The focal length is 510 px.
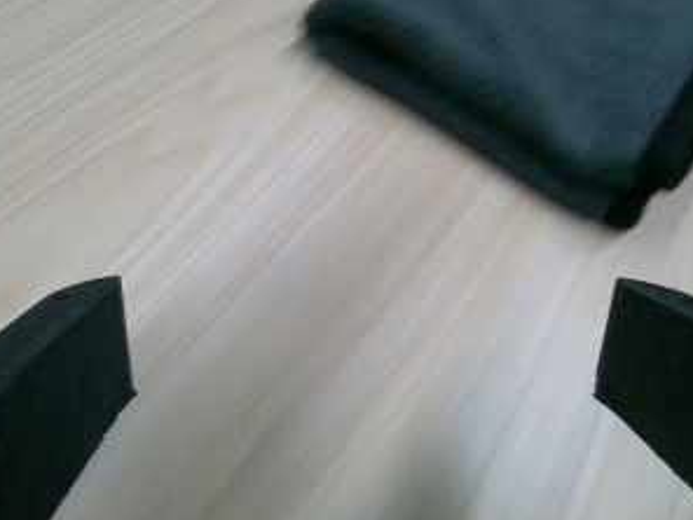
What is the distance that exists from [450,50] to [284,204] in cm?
8.6

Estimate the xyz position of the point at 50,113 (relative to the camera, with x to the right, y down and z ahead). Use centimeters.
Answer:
(-11.1, -5.5, 18.3)

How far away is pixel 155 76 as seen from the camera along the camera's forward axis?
198 mm

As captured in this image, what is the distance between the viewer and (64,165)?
17.2 cm

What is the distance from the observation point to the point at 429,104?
19.4cm

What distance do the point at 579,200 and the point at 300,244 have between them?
0.323 ft

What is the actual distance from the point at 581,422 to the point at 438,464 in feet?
0.14

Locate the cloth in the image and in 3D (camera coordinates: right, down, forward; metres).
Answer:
[572,76], at (0.087, -0.071, 0.200)

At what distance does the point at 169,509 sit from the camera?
0.12 metres

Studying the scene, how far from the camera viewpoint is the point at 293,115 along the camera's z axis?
0.19 m

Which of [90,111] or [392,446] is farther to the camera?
[90,111]

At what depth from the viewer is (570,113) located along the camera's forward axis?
0.624 ft

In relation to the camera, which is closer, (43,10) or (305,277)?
(305,277)

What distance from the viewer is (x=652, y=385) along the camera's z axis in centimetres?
8.5

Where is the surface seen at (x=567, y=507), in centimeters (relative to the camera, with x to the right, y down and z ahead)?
(5.7, 6.4, 13.3)

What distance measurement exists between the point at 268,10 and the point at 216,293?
0.14 metres

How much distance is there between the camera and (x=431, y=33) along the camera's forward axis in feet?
0.63

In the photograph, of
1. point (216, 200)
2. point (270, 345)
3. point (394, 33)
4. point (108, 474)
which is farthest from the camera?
point (394, 33)
